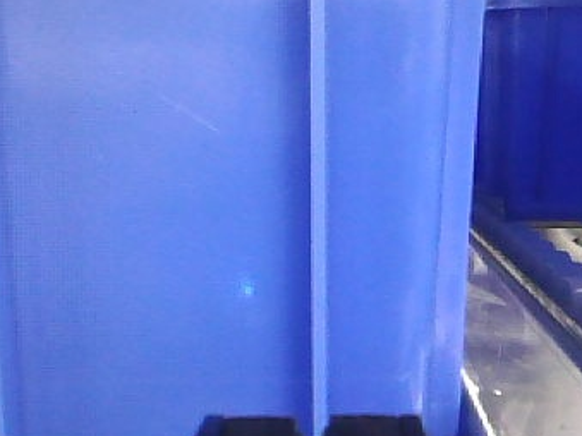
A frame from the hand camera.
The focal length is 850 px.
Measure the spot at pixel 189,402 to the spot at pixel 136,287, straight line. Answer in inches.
About 1.2 inches.
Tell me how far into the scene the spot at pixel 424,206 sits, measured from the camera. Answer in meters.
About 0.197 meters.
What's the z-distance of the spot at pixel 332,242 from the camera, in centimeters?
About 18.7 centimeters.
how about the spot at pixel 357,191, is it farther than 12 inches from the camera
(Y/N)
N.
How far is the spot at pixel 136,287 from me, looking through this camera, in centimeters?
About 19.2 centimeters.
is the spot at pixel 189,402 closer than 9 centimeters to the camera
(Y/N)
N.
